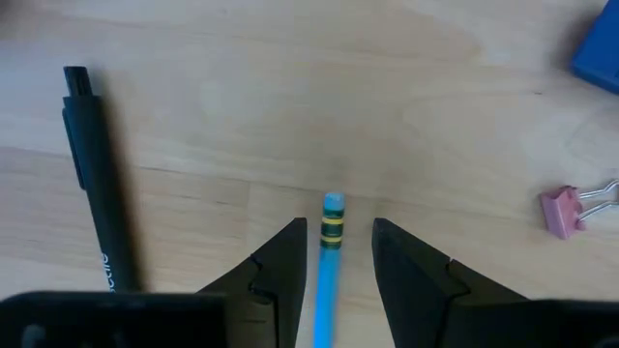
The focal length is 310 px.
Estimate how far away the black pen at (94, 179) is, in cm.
10.3
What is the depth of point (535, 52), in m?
0.10
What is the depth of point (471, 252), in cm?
11.4
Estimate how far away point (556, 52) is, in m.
0.10
